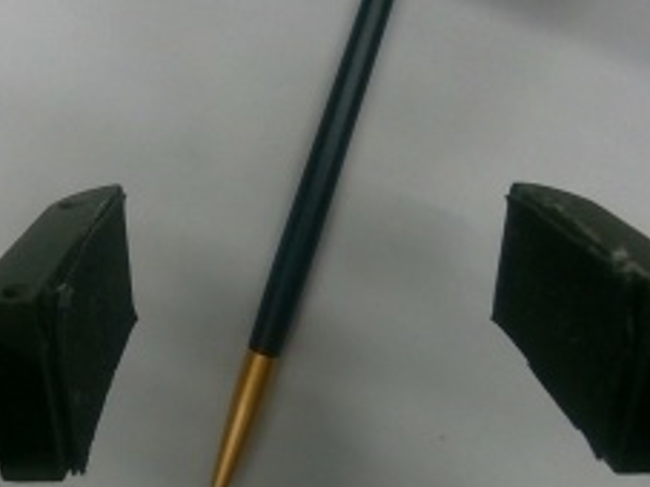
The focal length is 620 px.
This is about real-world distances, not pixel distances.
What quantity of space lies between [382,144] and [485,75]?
2.5cm

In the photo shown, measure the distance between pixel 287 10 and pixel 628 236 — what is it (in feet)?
0.260

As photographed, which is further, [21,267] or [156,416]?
[156,416]

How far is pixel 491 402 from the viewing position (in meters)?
0.143

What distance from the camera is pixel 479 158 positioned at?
13.4 cm

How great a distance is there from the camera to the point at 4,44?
12.9 cm

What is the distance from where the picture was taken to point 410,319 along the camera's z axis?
0.458ft

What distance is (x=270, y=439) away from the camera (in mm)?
144

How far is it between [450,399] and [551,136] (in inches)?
2.40

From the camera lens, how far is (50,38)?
12.9 centimetres

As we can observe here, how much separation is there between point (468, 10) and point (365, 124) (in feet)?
0.101

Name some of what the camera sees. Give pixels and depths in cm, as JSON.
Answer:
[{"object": "pen", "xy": [330, 173], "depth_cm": 13.3}]

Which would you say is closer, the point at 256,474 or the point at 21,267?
the point at 21,267

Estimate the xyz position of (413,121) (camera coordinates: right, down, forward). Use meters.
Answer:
(0.018, -0.026, 0.133)

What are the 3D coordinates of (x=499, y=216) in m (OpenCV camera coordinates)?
(0.037, -0.006, 0.136)

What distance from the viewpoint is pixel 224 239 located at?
0.136 m

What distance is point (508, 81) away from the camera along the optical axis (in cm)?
13.2

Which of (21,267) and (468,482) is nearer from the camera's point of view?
(21,267)
